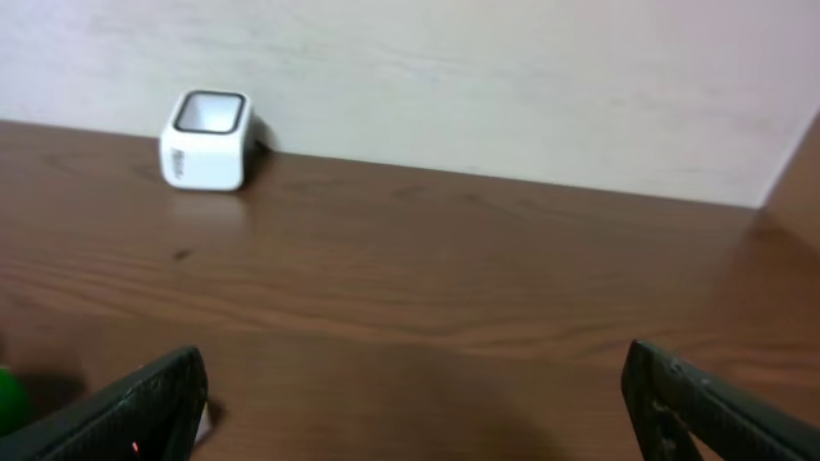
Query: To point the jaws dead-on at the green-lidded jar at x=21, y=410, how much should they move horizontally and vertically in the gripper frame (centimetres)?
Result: left 20.0 cm / down 10.4 cm
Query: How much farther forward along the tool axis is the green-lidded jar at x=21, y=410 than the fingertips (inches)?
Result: about 3.3 in
